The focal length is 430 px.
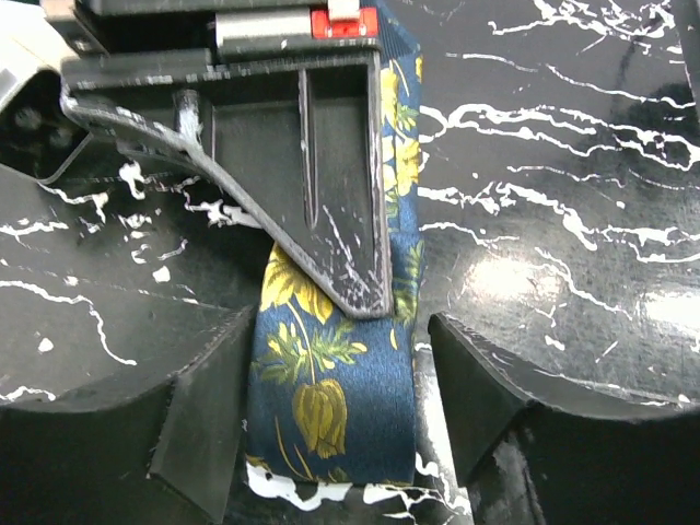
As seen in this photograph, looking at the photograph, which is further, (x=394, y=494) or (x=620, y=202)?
(x=620, y=202)

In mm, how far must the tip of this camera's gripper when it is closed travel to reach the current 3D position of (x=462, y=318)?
57

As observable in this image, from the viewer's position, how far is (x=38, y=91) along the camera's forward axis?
16.0cm

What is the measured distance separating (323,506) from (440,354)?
6.6 cm

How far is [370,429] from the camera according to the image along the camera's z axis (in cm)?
11.4

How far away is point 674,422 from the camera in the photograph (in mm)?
42

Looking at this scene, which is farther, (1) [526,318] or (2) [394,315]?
(1) [526,318]

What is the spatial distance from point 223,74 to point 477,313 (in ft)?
0.43

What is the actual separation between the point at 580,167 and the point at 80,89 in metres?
0.22

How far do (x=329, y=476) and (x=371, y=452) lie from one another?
1.8 cm

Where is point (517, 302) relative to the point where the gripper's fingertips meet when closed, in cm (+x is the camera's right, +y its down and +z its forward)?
(7.4, -0.4, 3.5)

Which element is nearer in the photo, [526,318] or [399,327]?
[399,327]

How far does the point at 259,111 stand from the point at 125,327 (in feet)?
0.32

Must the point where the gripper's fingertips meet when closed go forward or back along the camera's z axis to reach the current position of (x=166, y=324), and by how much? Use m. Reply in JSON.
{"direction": "forward", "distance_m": 0.019}

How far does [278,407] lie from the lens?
4.58 inches

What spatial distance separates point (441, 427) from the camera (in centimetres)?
16.0

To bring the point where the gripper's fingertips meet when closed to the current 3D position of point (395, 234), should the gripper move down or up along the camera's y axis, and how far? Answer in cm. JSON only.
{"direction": "up", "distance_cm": 3.0}

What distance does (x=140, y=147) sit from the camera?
159 mm

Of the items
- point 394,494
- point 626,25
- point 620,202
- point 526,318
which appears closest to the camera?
point 394,494

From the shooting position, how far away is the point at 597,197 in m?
0.21

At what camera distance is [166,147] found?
14.0 centimetres

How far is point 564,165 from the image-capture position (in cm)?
22.0

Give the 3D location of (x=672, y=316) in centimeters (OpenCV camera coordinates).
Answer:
(14.2, 2.2, 18.7)

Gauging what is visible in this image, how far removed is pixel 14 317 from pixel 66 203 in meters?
0.05

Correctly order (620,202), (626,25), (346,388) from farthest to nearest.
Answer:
(626,25) > (620,202) > (346,388)

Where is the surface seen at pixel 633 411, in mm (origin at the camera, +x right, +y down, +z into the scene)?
(46, 24, 69)

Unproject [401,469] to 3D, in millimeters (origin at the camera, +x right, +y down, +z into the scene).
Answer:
(14, 57, 119)
